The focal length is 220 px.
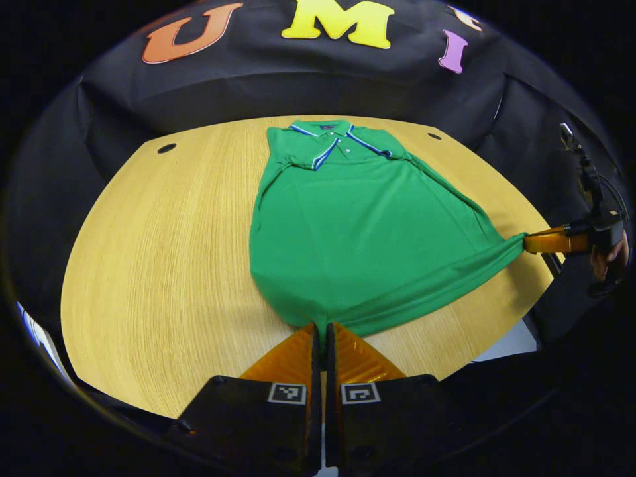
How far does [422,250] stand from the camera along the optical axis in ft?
0.777

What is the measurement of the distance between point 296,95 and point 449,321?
2.347 ft

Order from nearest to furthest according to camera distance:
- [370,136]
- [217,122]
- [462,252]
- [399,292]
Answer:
[399,292] < [462,252] < [370,136] < [217,122]

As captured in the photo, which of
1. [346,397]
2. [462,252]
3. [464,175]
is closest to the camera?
[346,397]

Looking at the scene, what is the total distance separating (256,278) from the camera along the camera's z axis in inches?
7.95

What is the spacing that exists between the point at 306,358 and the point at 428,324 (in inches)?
5.77

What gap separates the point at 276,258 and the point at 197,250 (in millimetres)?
98

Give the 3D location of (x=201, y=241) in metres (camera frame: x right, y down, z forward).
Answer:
(-0.140, 0.003, 0.229)

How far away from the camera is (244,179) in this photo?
31.4 cm

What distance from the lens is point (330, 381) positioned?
77 mm

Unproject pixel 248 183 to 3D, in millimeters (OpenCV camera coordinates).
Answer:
(-107, -96, 306)

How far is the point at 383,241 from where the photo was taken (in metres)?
0.242

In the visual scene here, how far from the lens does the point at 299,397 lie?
0.194ft

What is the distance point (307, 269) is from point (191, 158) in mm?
386

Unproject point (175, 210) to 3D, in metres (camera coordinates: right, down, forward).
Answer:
(-0.210, -0.048, 0.261)

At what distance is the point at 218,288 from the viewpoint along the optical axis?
0.631 feet

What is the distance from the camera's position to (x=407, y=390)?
58 millimetres

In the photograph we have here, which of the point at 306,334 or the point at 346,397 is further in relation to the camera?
the point at 306,334

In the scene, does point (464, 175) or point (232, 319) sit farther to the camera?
point (464, 175)

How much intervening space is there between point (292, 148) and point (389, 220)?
24.6cm

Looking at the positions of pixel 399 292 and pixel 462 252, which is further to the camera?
pixel 462 252

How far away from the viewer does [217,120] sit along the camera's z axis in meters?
0.507

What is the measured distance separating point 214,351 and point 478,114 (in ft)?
3.957
